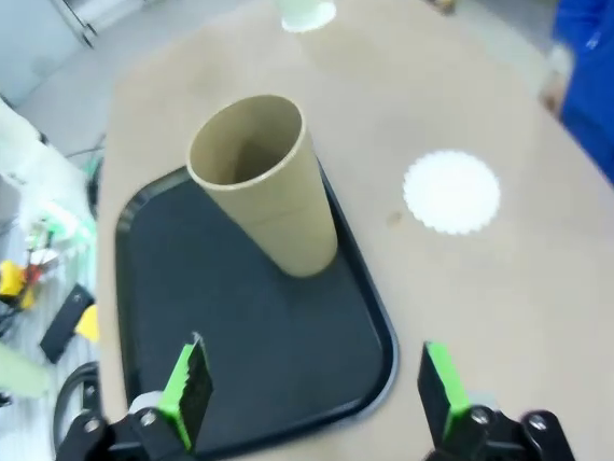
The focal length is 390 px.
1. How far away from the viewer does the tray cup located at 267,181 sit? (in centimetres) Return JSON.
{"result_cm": 23}
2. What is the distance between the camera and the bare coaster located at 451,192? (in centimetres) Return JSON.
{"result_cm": 37}
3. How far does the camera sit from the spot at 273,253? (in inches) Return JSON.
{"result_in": 13}
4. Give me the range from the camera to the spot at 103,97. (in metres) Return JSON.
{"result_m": 2.47}
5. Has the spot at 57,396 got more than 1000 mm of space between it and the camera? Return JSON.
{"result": false}
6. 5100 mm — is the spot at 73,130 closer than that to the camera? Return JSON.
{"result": true}
